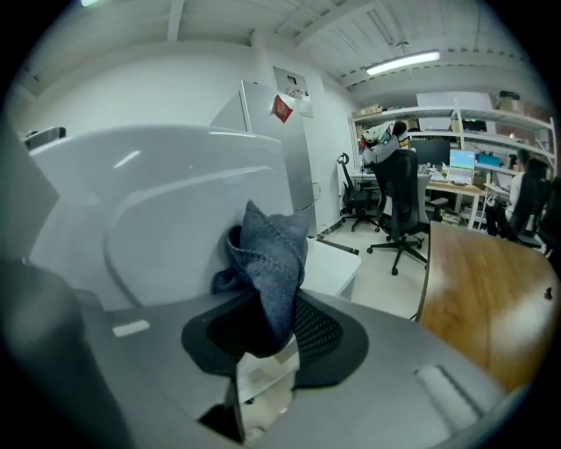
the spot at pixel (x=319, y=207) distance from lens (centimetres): 160
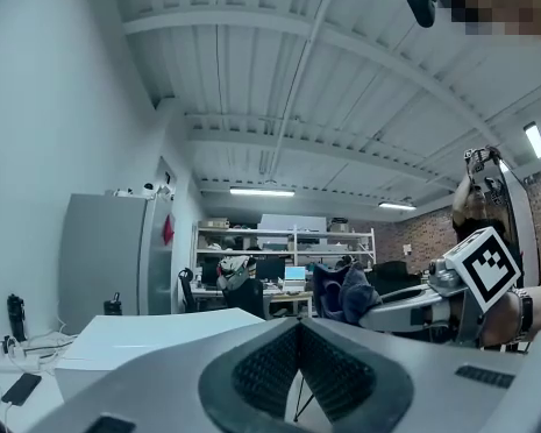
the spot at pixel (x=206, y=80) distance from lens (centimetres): 159
